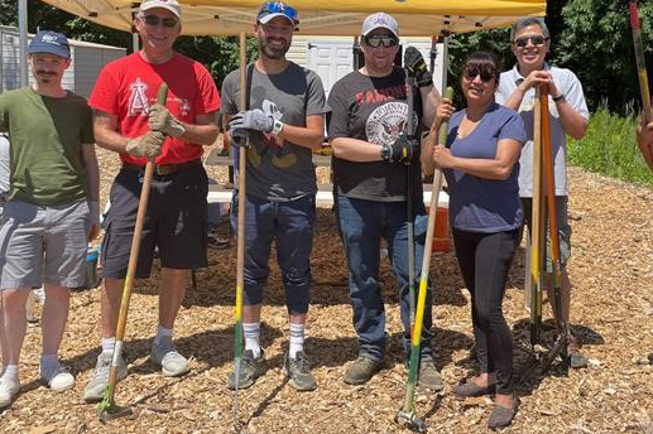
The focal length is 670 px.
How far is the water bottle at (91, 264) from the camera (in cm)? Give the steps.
Endpoints: (93, 245), (90, 288)
True size ≈ 24.2 cm
Size in pixels = √((93 - 90)² + (288 - 245)²) = 43 px
Depth = focal length · true size / size in pixels = 670 · 24.2 / 43 = 377.1 cm
